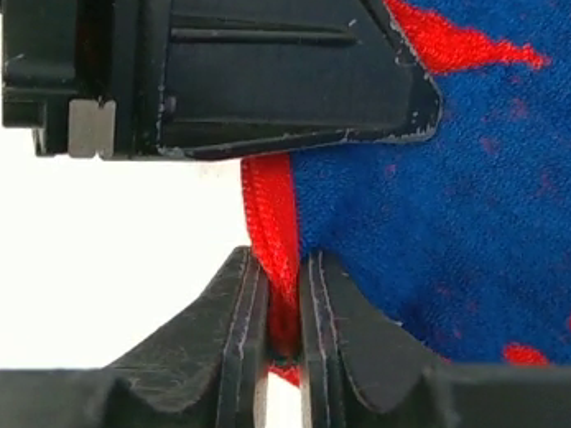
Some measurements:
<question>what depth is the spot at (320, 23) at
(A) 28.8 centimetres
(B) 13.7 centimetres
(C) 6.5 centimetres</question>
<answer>B</answer>
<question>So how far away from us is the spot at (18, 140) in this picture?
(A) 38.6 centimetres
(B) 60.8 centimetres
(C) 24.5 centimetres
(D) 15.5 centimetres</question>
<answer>C</answer>
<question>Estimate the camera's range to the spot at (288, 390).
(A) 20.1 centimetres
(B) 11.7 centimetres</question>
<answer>A</answer>
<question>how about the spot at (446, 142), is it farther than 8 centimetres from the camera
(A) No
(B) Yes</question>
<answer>B</answer>
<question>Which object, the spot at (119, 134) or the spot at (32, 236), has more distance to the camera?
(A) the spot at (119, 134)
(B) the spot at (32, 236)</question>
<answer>B</answer>
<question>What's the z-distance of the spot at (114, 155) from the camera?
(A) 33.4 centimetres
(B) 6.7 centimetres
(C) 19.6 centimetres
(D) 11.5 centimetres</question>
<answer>D</answer>
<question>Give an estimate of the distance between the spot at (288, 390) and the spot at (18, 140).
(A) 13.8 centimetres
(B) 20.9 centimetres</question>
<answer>A</answer>
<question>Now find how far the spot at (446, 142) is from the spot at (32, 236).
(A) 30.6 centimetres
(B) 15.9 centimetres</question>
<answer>B</answer>
